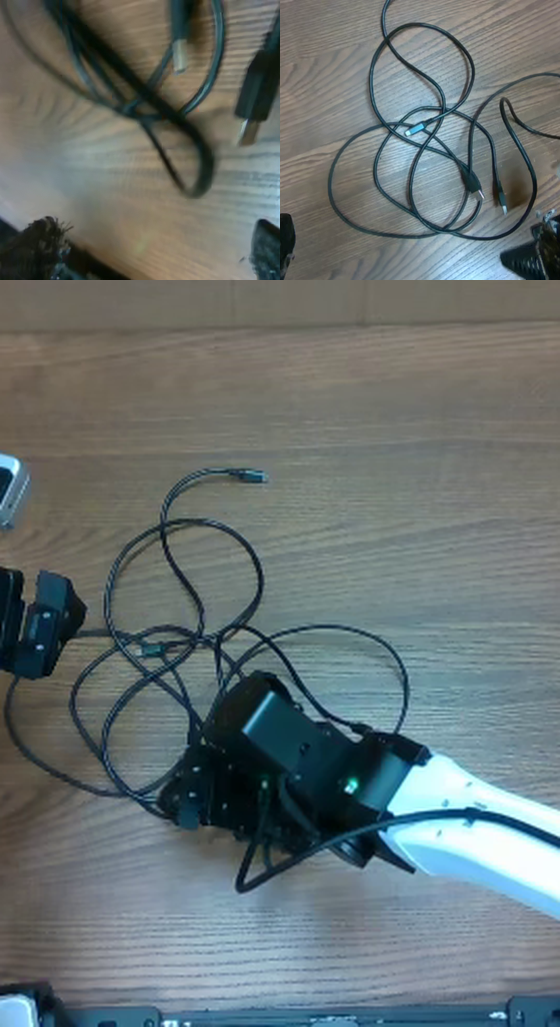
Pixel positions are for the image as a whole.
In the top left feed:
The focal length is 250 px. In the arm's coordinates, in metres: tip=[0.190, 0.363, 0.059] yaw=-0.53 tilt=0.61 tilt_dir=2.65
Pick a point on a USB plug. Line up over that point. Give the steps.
USB plug: pixel (254, 85)
Going straight down, the gripper lands at: (228, 158)
Offset right in the image ≈ 0.013 m
Offset up in the image ≈ 0.048 m
Image right, in the arm's axes = (cos(yaw), sin(yaw)) = (cos(-0.53), sin(-0.53)) = (0.863, -0.506)
Image up, in the arm's axes = (-sin(yaw), cos(yaw)) = (0.506, 0.863)
Move = offset right × image right + offset up × image up = 0.013 × (0.863, -0.506) + 0.048 × (0.506, 0.863) = (0.036, 0.035) m
New position = tip + move = (0.190, 0.363) + (0.036, 0.035) = (0.226, 0.398) m
Length of the move = √(0.036² + 0.035²) = 0.050 m
Lined up before the move (within 0.02 m)? 0.050 ≥ 0.02, so no
